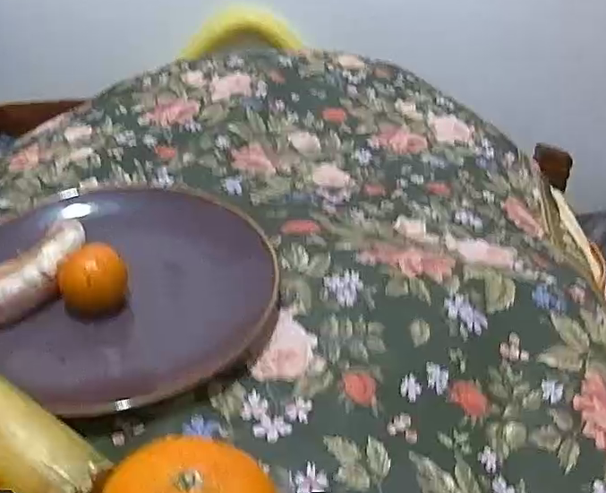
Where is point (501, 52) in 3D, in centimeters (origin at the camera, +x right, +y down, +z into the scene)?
(57.7, -55.6, 142.6)

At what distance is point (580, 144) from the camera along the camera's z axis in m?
1.528

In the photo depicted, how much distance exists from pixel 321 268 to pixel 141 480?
7.51 inches

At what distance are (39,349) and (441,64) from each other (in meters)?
1.442

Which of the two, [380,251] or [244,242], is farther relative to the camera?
[380,251]

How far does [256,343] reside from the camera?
0.274m

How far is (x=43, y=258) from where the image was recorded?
28.3cm

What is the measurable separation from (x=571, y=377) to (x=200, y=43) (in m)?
1.402

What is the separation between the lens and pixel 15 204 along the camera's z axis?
1.291ft

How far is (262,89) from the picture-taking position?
0.626 m

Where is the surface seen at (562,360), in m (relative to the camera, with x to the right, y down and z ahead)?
(0.158, 0.057, 0.301)

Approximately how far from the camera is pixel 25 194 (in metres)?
0.405

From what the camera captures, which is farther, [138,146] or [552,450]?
[138,146]

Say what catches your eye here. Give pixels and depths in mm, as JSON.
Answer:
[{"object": "floral cloth", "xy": [443, 358], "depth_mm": 282}, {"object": "peeled pomelo segment", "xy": [13, 282], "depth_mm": 267}]

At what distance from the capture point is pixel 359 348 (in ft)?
0.901

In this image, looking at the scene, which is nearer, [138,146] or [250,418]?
[250,418]

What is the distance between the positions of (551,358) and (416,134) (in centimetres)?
36.9

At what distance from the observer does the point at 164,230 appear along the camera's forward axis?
1.131 ft
